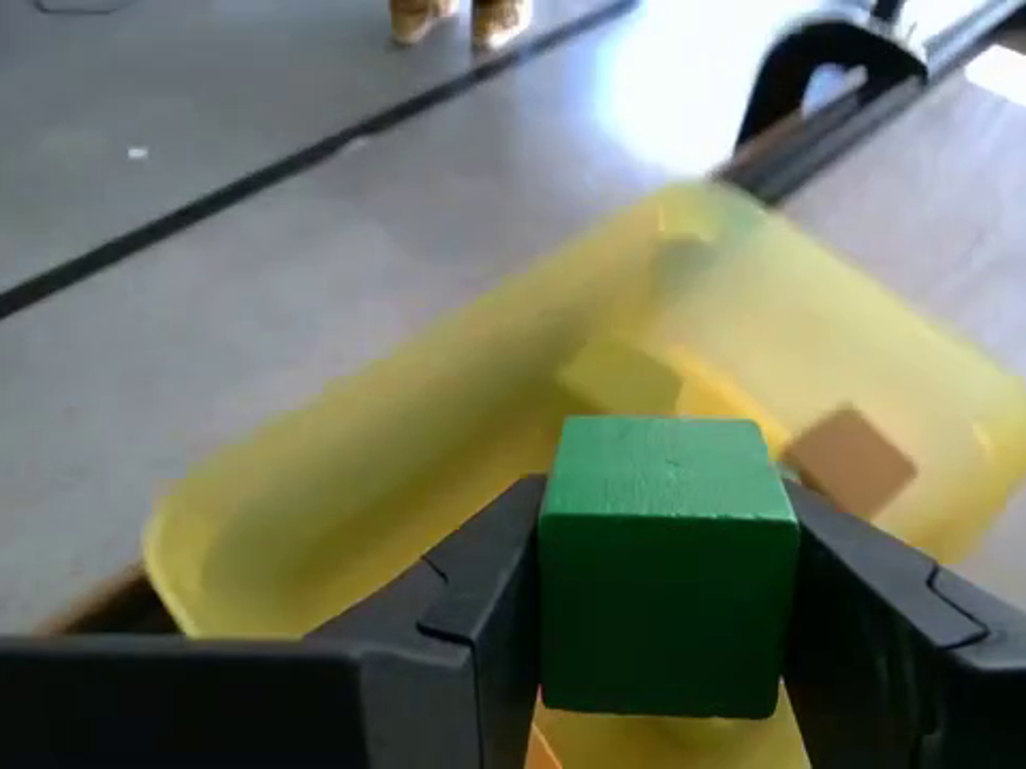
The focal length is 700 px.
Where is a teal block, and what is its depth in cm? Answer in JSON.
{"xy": [670, 530], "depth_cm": 8.2}
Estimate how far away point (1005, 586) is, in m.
0.216
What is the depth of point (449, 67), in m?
1.907
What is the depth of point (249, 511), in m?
0.162
